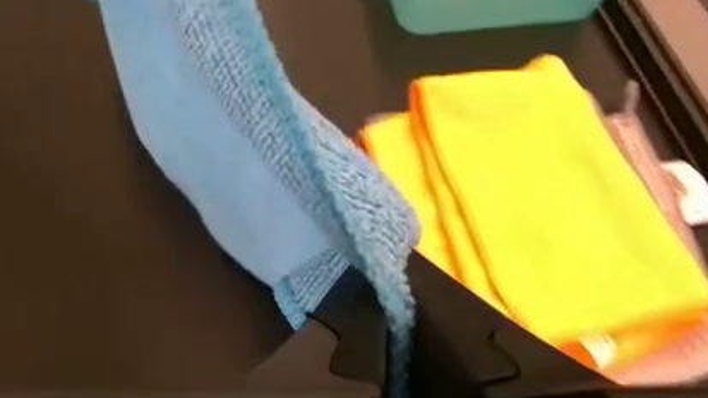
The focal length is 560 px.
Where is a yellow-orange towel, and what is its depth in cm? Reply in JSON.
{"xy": [544, 223], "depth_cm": 34.3}
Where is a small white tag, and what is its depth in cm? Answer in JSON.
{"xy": [700, 206], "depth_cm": 37.4}
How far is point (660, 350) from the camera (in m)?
0.31
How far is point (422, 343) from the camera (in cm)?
7.7
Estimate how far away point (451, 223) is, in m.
0.34
